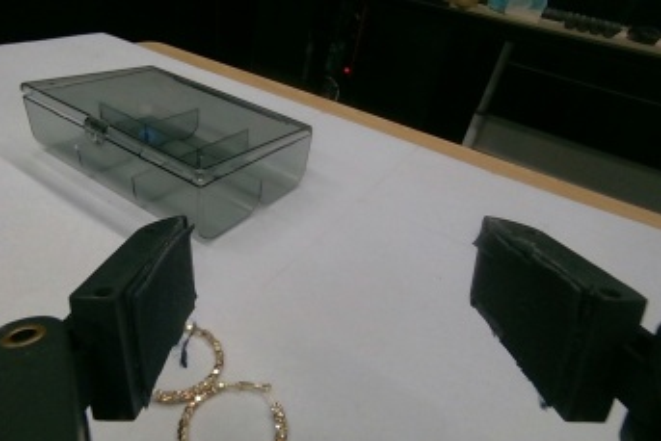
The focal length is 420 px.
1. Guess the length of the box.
about 20.4 centimeters
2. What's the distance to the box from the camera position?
about 23.9 centimeters
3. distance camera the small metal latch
about 27.0 centimeters
